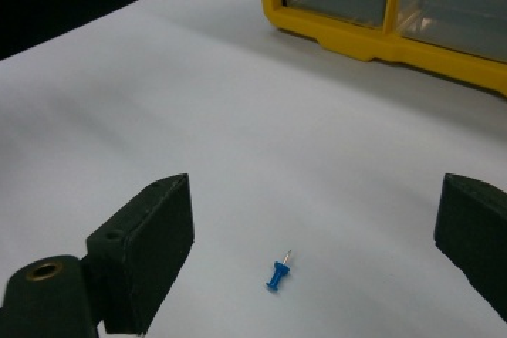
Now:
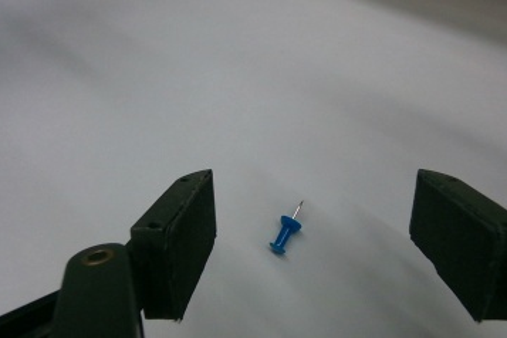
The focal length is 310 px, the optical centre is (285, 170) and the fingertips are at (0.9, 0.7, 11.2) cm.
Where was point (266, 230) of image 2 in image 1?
[263, 273]
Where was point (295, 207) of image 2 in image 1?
[285, 254]
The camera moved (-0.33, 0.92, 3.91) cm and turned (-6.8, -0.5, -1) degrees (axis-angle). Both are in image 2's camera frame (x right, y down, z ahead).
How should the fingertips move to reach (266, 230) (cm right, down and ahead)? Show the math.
Same point in image 1: (263, 273)
Lens distortion: small
With the camera's turn undone = (263, 273) rotated by (6.8, 0.5, 1) degrees = (265, 233)
Parallax in y = 233 - 230 = 3 px, too small to triangulate
Depth ≈ 12.6 cm
Right of the camera = (x - centre x) · depth / focal length = (266 - 285) · 12.6 / 310 = -0.8 cm
Down from the camera = (y - centre y) · depth / focal length = (230 - 170) · 12.6 / 310 = 2.4 cm
From the fingertips = (right, down, depth) - fingertips = (-0.8, 2.4, 12.6) - (0.9, 0.7, 11.2) = (-1.7, 1.7, 1.4) cm
Would the fingertips close on that exact spot? no
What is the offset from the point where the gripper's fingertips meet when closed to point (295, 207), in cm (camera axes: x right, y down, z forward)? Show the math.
Same point in image 1: (285, 254)
Lens distortion: small
With the camera's turn undone = (285, 254) rotated by (6.8, 0.5, 1) degrees = (287, 216)
Parallax in y = 216 - 207 = 9 px, too small to triangulate
Depth ≈ 13.0 cm
Right of the camera = (x - centre x) · depth / focal length = (295 - 285) · 13.0 / 310 = 0.4 cm
Down from the camera = (y - centre y) · depth / focal length = (207 - 170) · 13.0 / 310 = 1.6 cm
From the fingertips = (right, down, depth) - fingertips = (0.4, 1.6, 13.0) - (0.9, 0.7, 11.2) = (-0.5, 0.9, 1.8) cm
Would the fingertips close on that exact spot? maybe
